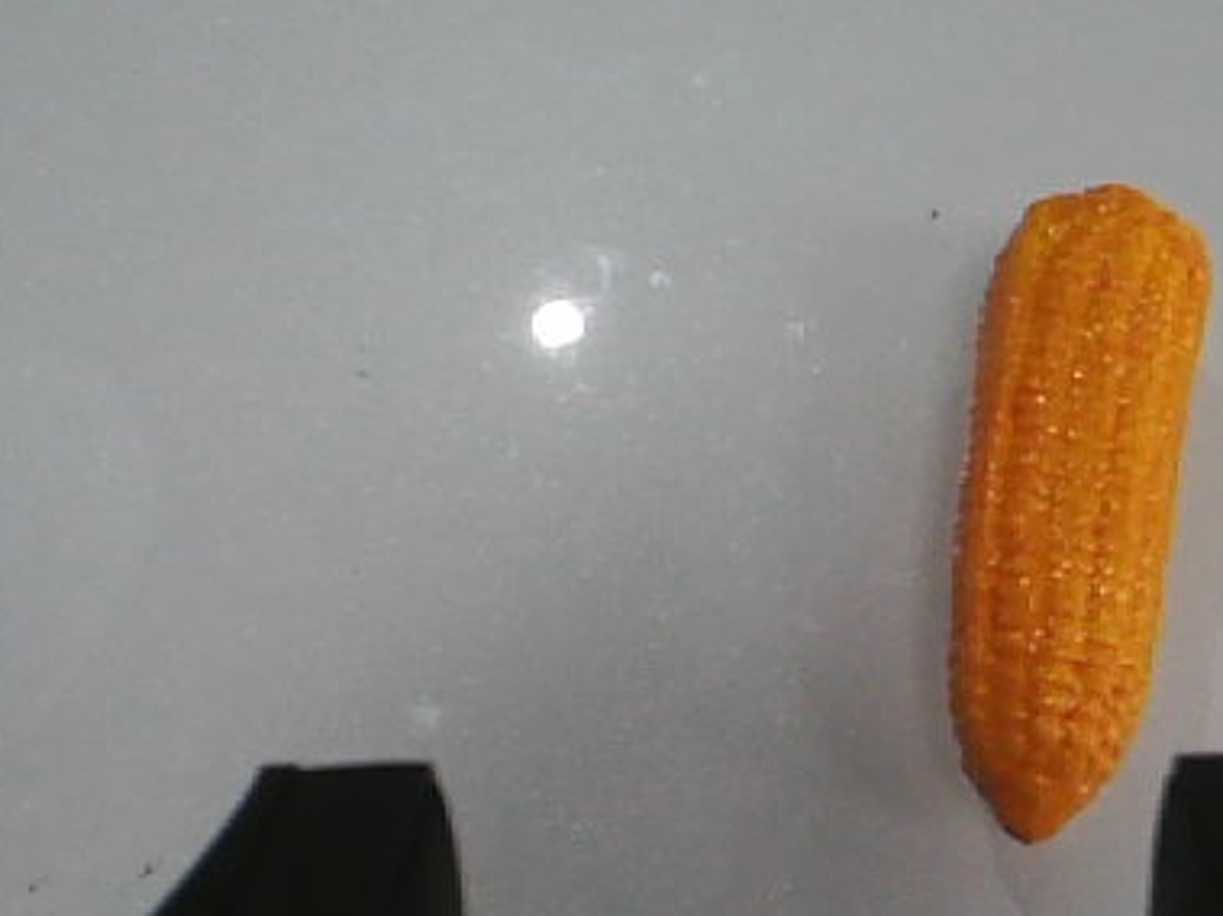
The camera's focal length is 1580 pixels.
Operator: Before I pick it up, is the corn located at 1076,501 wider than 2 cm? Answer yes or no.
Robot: Yes.
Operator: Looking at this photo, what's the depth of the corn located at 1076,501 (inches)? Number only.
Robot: 11.9
